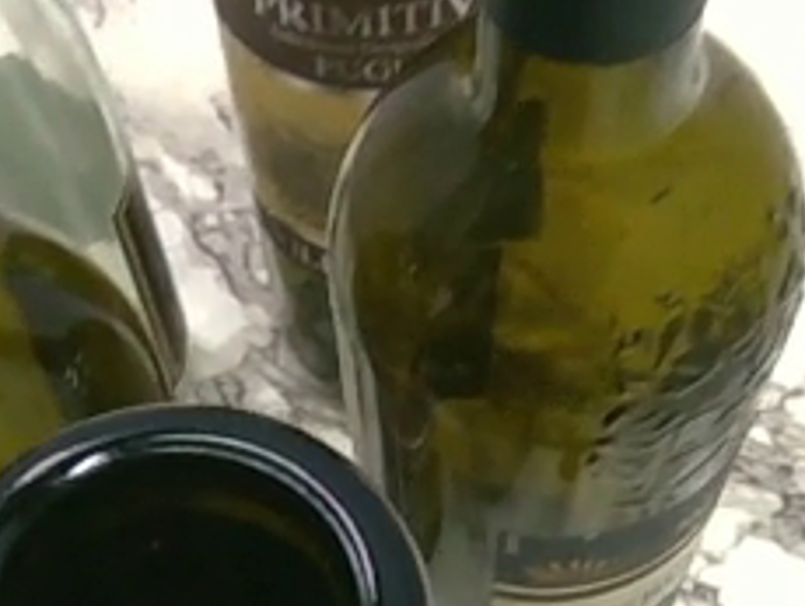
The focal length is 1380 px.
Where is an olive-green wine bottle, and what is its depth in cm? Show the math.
Pixel: (568, 222)
Opposite edges: (337, 196), (803, 196)
Span in pixels = 803 − 337 = 466 px
True span ≈ 6.7 cm
Depth = focal length × true span ÷ span in pixels = 1380 × 6.7 ÷ 466 = 19.8 cm
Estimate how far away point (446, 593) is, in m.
0.273
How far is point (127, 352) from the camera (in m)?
0.207
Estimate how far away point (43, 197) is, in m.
0.294
